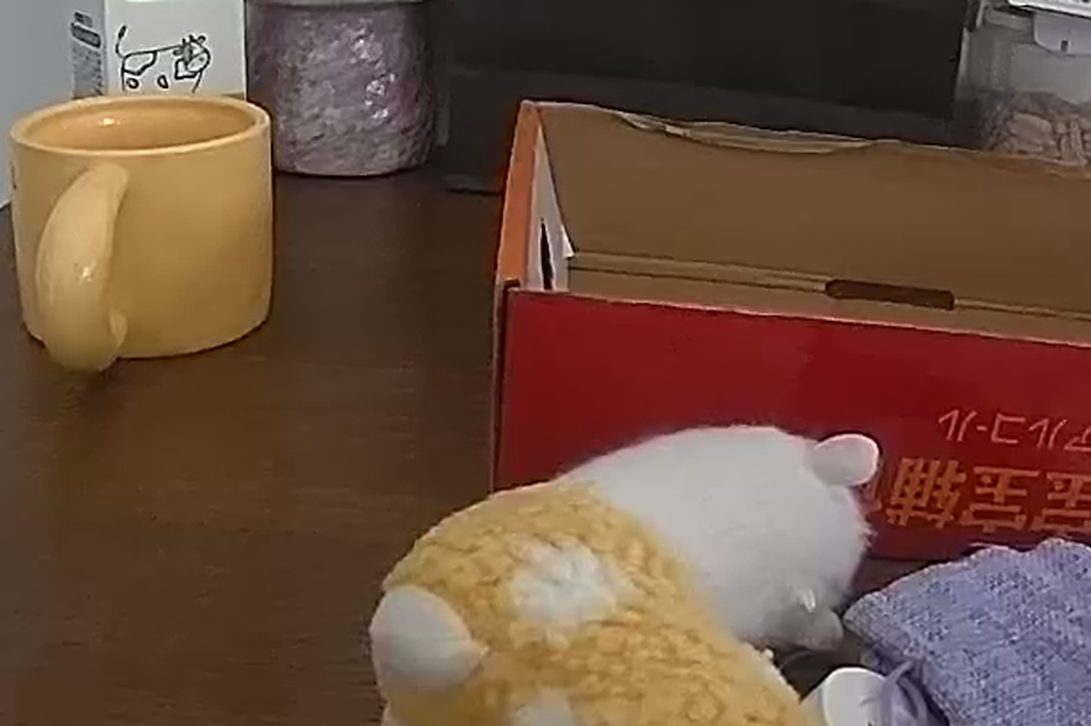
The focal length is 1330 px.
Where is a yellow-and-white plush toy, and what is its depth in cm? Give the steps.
Position in the image: (624, 666)
Edges: (369, 647), (807, 703)
Size in pixels = √((807 − 369)² + (703 − 647)²) = 442 px
True size ≈ 7.8 cm
Distance from the camera = focal length × true size / size in pixels = 1330 × 7.8 / 442 = 23.5 cm
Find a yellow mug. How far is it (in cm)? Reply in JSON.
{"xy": [146, 232], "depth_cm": 43.4}
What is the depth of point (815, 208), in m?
0.53
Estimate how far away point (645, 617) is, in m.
0.23
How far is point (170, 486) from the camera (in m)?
0.38
